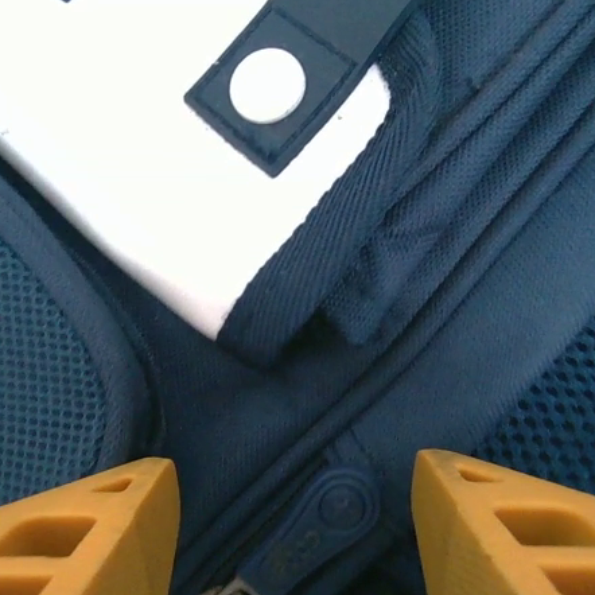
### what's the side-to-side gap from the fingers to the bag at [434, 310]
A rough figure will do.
Right 3 cm

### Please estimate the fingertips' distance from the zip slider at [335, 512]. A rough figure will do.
Around 1 cm

